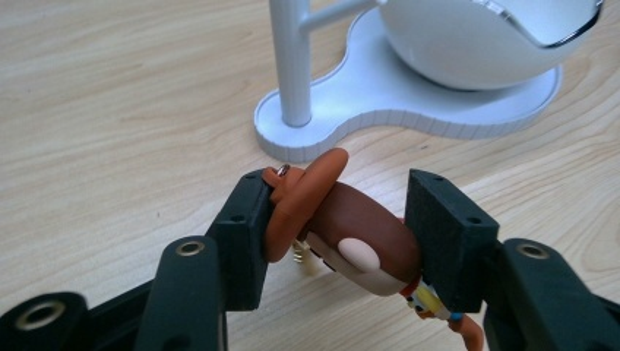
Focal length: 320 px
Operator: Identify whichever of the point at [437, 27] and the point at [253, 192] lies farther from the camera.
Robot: The point at [437, 27].
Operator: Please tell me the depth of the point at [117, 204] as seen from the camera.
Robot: 19.5 centimetres.
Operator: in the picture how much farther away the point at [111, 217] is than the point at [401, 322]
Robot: 2.9 centimetres.
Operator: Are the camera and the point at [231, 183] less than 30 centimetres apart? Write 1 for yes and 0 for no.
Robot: 1
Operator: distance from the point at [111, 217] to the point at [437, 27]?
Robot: 21.9 centimetres.
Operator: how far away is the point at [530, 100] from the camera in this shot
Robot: 22.6 centimetres.
